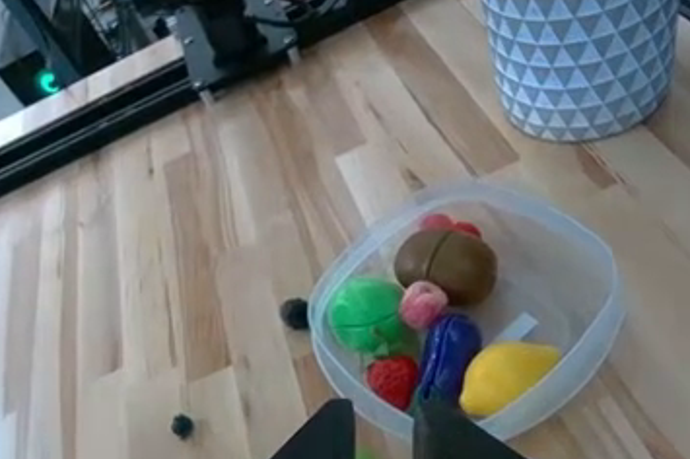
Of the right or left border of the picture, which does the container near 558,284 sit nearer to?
Right
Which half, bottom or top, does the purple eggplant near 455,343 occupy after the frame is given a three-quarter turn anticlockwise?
Bottom
